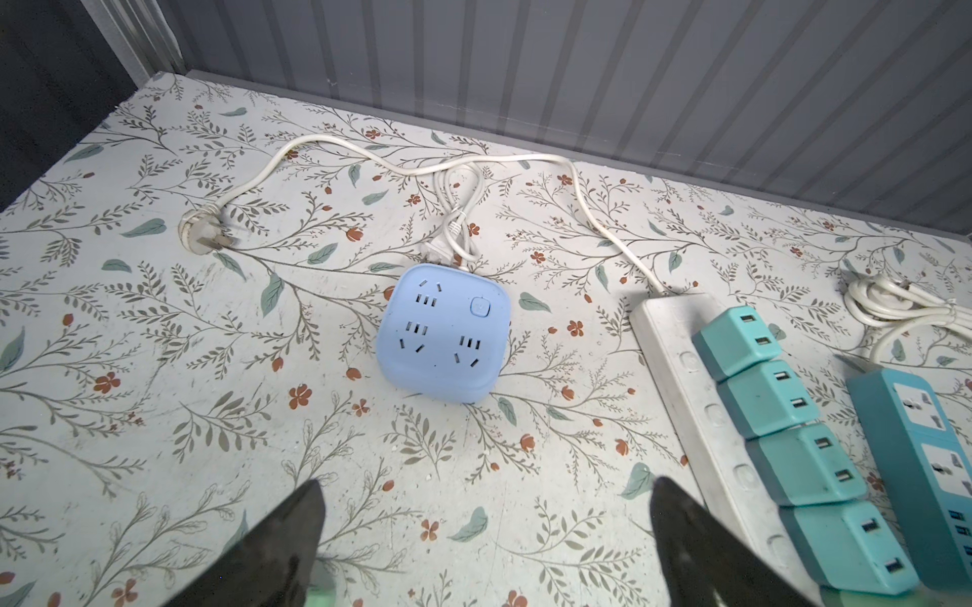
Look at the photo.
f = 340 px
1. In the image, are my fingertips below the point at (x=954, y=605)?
no
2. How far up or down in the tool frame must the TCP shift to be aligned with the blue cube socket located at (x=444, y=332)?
down: 49 mm
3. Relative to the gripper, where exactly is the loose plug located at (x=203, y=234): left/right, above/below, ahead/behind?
left: 231 mm, up: 9 mm, forward: 217 mm
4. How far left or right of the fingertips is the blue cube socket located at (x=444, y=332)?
left: 30 mm
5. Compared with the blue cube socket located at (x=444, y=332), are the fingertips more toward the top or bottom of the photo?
bottom
